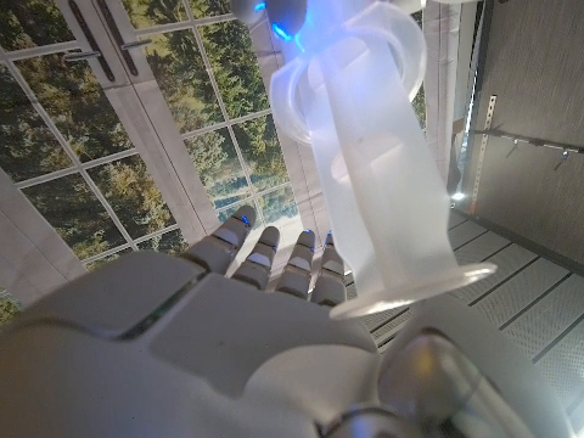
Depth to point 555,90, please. 137.6 cm.
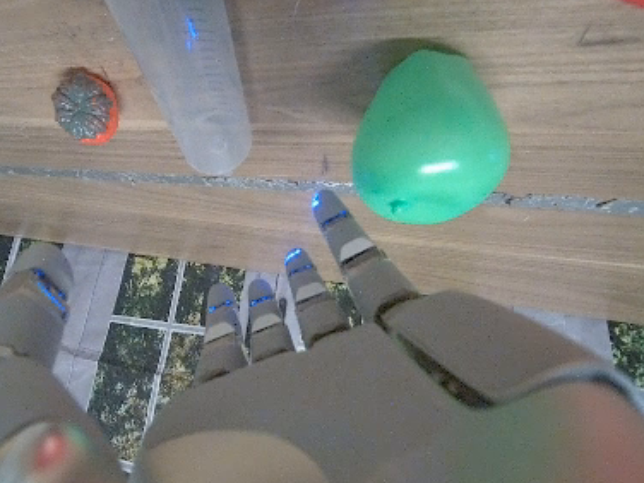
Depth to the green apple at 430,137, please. 17.8 cm.
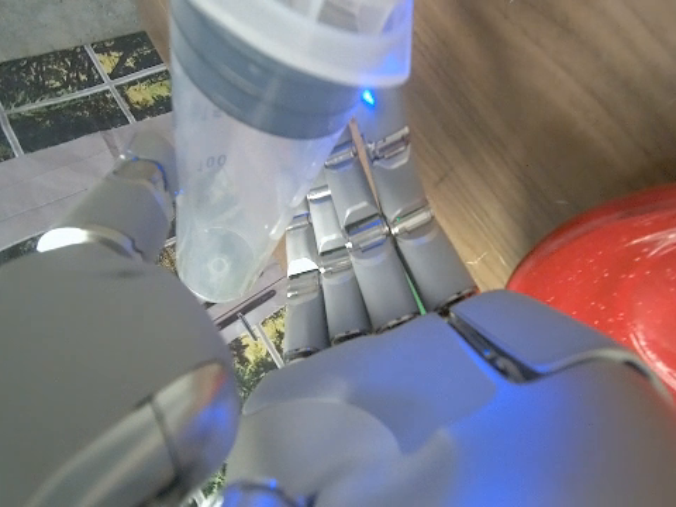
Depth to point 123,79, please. 71.4 cm.
